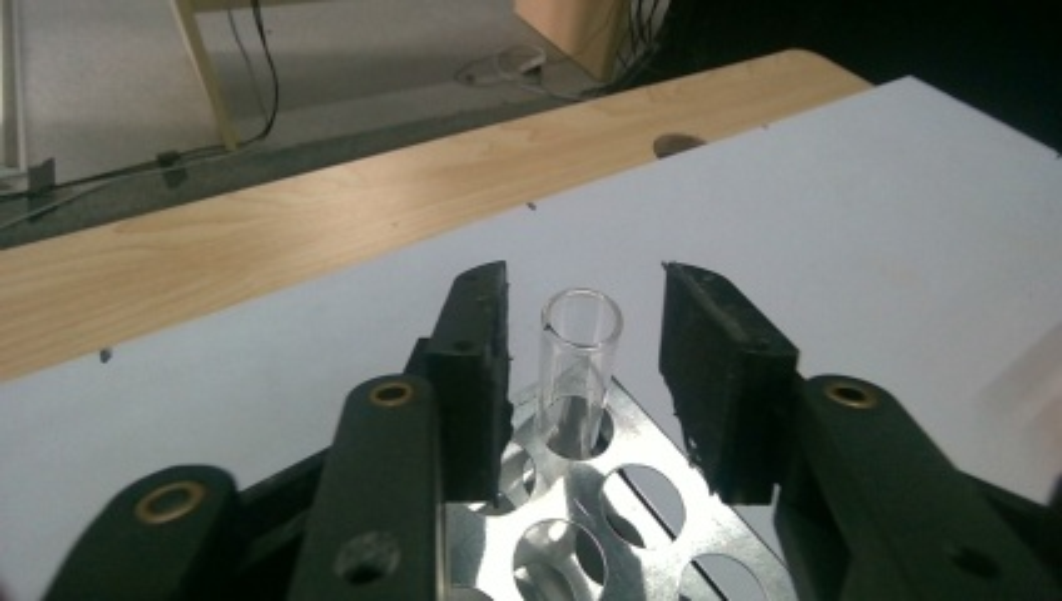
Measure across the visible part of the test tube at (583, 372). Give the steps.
True size: about 1.2 cm
Edge pixels: (541, 371), (609, 374)
Apparent size = sqrt((609 - 541)^2 + (374 - 371)^2) = 68 px
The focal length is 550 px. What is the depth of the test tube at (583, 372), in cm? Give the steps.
Depth = focal length * true size / apparent size = 550 * 1.2 / 68 = 9.7 cm
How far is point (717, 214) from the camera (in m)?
0.311
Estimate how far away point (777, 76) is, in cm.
48.1
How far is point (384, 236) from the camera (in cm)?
29.7
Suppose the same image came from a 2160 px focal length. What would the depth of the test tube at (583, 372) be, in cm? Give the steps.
Depth = focal length * true size / apparent size = 2160 * 1.2 / 68 = 38.1 cm
